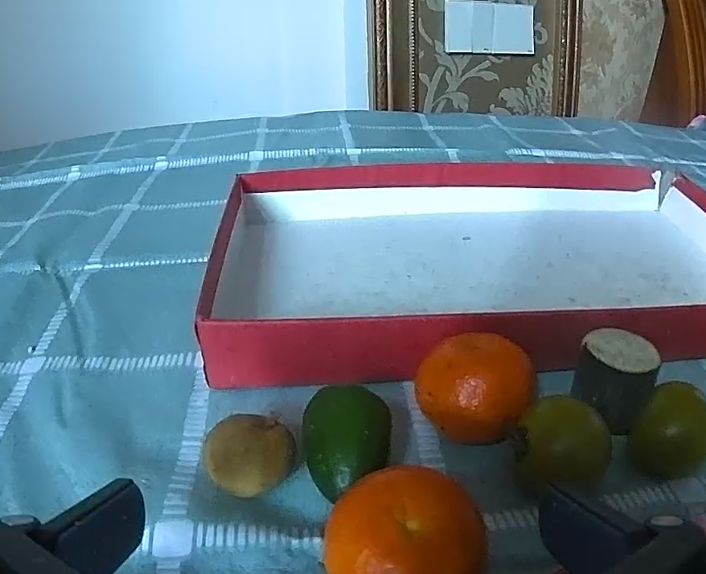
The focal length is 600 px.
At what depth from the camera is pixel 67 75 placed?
834mm

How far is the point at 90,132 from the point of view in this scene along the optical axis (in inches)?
34.79

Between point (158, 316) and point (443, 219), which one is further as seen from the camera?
point (443, 219)

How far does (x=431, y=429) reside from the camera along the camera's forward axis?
22.3cm

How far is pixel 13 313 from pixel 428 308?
0.234 meters

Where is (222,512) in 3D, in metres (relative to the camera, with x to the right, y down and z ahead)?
(-0.043, 0.074, 0.185)

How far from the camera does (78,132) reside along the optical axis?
877 millimetres

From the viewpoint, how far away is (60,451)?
21.2cm

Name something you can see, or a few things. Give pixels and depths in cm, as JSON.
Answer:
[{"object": "red tray", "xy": [359, 347], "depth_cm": 23.4}, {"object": "orange", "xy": [404, 546], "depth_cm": 13.9}, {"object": "green avocado", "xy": [345, 441], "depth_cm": 18.6}]

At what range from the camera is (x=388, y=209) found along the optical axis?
404 millimetres

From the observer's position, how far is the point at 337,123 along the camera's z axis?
652 millimetres

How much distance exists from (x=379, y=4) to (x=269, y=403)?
0.772 meters

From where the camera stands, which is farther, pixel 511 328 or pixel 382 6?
pixel 382 6

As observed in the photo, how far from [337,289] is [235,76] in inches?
28.11

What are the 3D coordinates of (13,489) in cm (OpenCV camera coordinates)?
(-12.9, 7.5, 19.1)

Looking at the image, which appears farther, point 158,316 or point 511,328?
point 158,316

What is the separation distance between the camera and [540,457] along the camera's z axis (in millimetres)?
180

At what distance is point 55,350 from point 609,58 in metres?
1.177
